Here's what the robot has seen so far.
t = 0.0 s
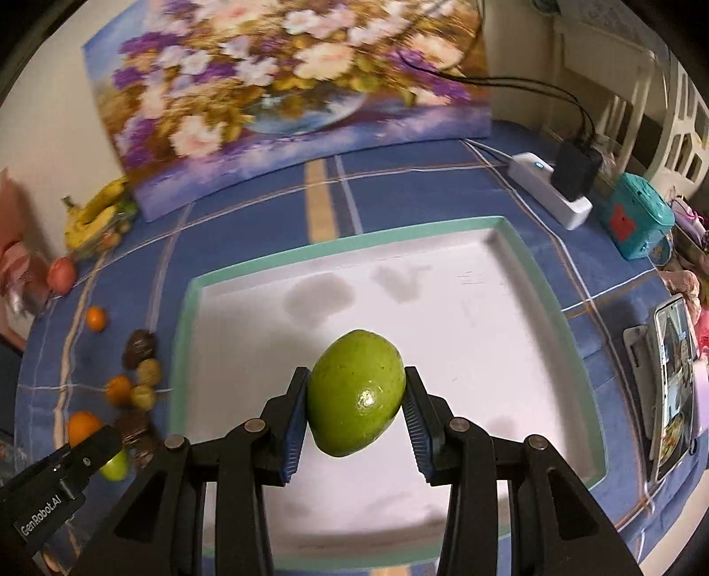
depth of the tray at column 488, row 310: 195 millimetres
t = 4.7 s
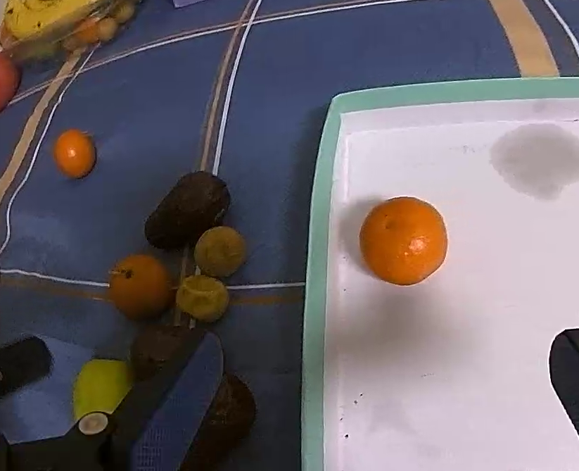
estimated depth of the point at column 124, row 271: 214 millimetres
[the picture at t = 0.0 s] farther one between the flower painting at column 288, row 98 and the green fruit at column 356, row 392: the flower painting
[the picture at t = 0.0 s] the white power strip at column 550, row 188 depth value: 229 millimetres
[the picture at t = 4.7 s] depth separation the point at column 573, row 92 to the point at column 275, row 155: 64 millimetres
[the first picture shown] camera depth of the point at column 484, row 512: 41 millimetres
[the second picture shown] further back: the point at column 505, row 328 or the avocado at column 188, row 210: the avocado at column 188, row 210
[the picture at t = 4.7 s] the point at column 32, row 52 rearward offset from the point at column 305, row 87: 146 millimetres
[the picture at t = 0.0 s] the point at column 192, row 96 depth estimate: 236 millimetres
